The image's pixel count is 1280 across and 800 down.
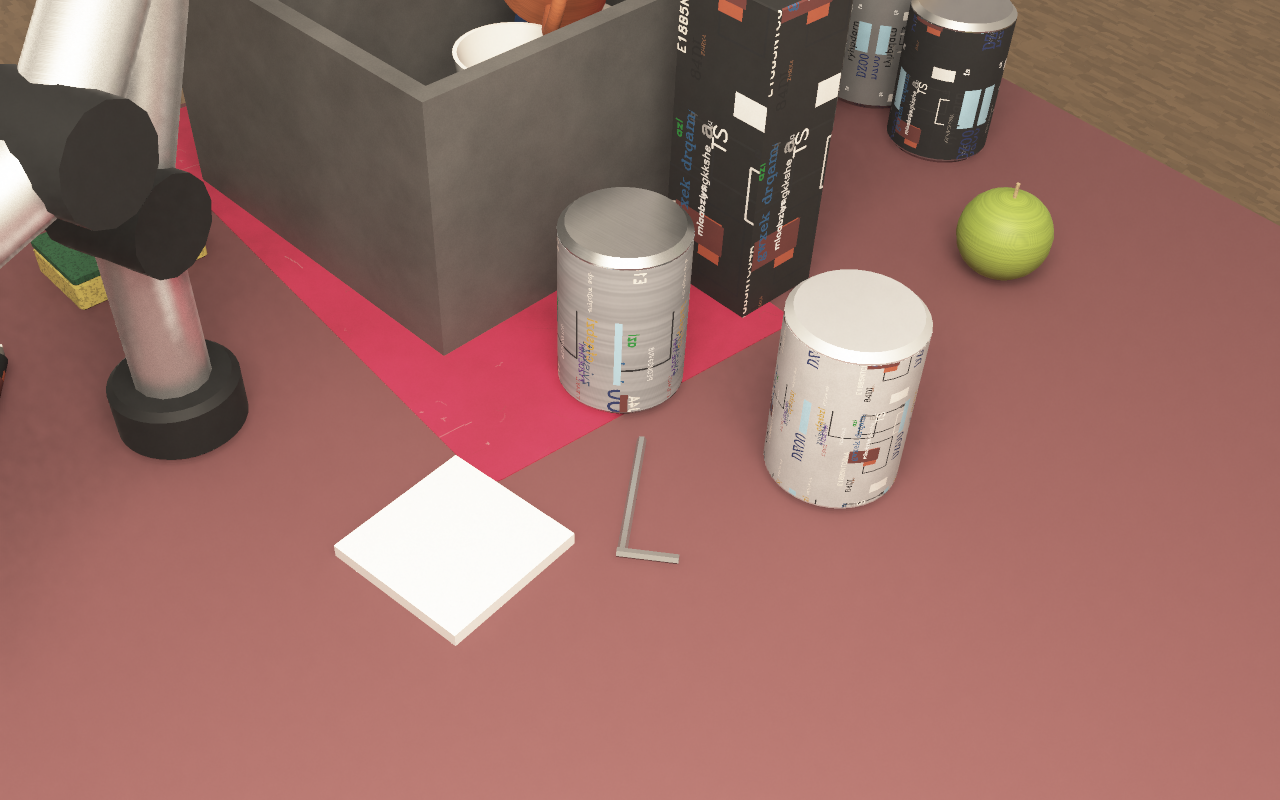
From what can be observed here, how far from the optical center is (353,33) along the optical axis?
3.002 ft

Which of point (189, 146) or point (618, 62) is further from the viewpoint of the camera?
point (189, 146)

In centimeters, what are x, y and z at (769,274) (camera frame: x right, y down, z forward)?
(8.0, -7.8, 80.1)

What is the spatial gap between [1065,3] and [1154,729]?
112.43 inches

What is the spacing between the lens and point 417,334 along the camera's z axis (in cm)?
78.0

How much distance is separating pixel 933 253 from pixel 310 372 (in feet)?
1.36

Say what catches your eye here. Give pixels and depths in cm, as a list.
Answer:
- can (845, 386): 62.8 cm
- hex key (629, 515): 67.6 cm

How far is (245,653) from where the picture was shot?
0.61 m

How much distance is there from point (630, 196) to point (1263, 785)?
16.62 inches

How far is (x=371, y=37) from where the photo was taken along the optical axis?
92.9cm

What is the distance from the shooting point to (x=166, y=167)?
24.11 inches

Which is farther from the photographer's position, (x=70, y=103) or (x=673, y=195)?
(x=673, y=195)

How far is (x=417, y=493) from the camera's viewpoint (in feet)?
2.22

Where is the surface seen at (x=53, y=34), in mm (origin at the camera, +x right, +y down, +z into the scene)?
(-230, -143, 506)

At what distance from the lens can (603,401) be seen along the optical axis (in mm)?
729

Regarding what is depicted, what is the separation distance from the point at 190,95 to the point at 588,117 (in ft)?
0.92

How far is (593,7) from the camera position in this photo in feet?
2.99

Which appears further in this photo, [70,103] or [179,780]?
[179,780]
